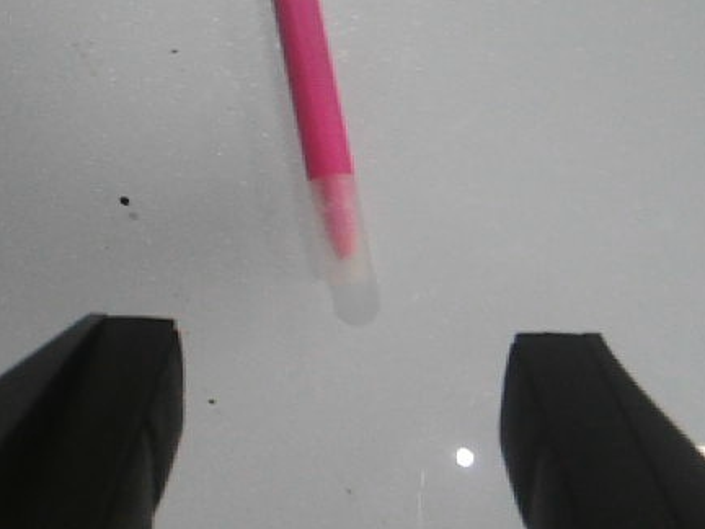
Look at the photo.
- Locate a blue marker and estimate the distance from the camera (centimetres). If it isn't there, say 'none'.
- none
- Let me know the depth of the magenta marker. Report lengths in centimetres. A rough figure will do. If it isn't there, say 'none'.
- 25 centimeters
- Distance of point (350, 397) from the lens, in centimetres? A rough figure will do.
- 26 centimeters
